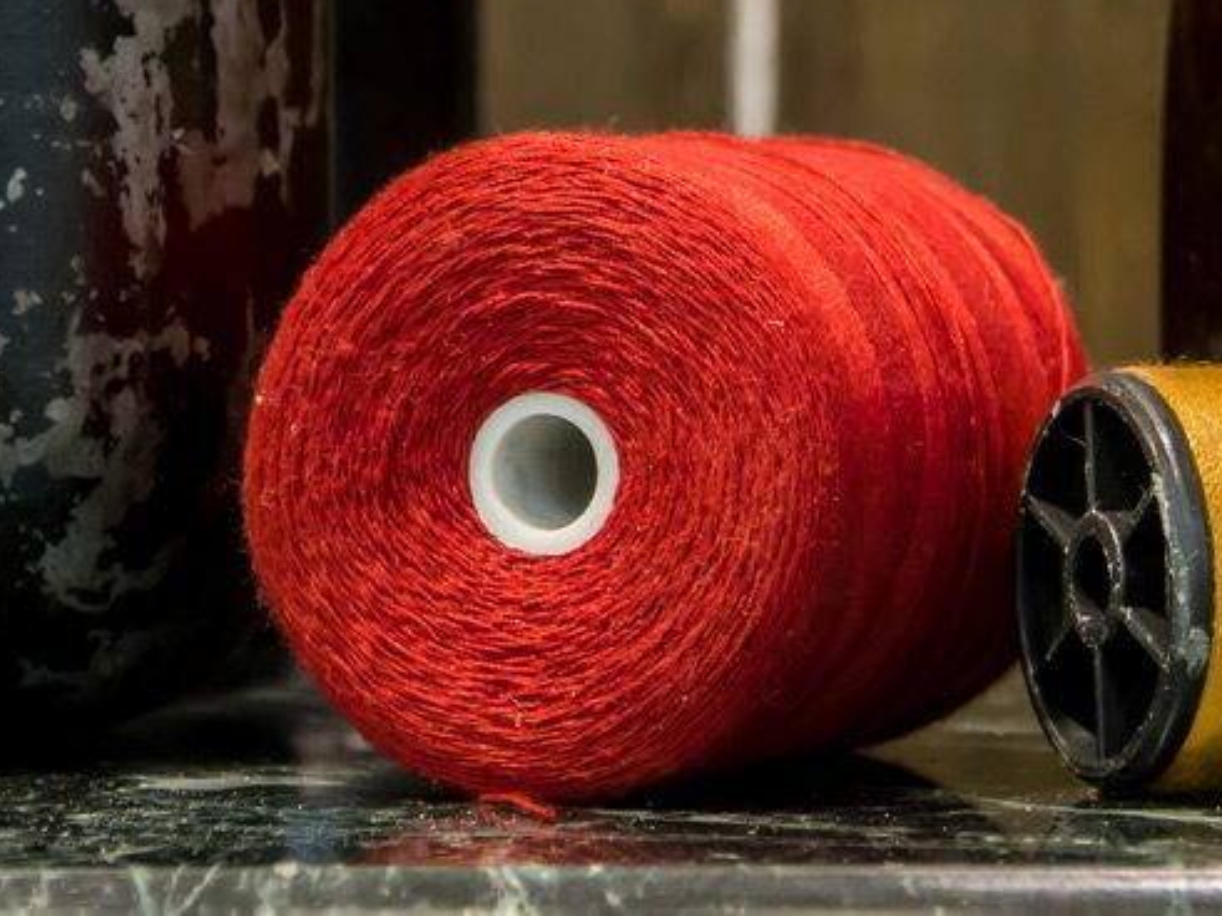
3D dist the white plastic spool core seen at (543,474) to the black plastic spool core seen at (1113,583): 2.3 in
required jaw opening for the red thread seen at (722,419): 2.4 in
the white plastic spool core seen at (543,474) width estimate: 0.6 in
viewer distance to the white plastic spool core seen at (543,474): 18.5 in
measured depth of the red thread seen at (722,419): 17.7 in
